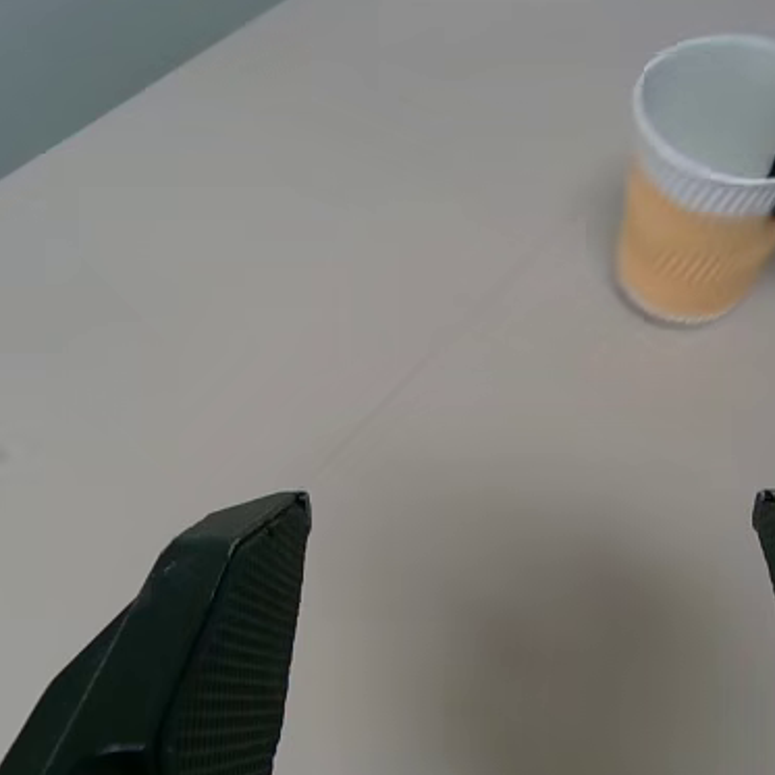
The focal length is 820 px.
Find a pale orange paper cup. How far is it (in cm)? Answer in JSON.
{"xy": [719, 98], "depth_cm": 30.3}
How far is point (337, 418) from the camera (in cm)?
34.3
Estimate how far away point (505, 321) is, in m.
0.364
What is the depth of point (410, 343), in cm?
36.4
